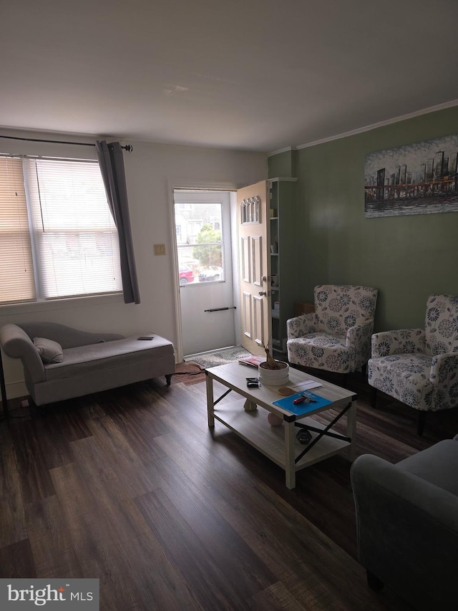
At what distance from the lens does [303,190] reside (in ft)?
15.8

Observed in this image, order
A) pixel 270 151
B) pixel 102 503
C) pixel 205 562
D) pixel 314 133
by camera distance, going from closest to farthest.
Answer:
1. pixel 205 562
2. pixel 102 503
3. pixel 314 133
4. pixel 270 151

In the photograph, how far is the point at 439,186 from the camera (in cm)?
341

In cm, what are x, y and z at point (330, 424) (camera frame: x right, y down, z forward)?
(64, 75, 254)

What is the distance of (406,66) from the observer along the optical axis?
8.22 ft

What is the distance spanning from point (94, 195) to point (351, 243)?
2745 millimetres

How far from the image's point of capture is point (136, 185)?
4305mm

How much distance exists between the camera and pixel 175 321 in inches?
186

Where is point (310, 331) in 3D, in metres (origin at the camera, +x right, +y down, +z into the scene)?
(0.88, 0.28, 4.36)

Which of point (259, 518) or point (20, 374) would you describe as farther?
point (20, 374)

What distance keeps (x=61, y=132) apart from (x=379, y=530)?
4011mm

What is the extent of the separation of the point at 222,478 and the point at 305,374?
3.25 ft

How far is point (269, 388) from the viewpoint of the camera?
273 centimetres

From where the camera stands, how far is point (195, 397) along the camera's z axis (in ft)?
12.5

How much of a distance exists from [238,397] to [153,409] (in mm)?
770

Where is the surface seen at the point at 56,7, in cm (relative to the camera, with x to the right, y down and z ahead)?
(-75, -128, 173)

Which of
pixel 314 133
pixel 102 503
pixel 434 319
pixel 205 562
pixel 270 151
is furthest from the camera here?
pixel 270 151

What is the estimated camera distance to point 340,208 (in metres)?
4.39

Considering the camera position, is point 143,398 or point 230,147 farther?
point 230,147

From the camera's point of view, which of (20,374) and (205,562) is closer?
(205,562)

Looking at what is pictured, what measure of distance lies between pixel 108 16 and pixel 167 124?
182cm

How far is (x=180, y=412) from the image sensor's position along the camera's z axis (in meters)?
3.48

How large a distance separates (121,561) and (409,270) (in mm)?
3259
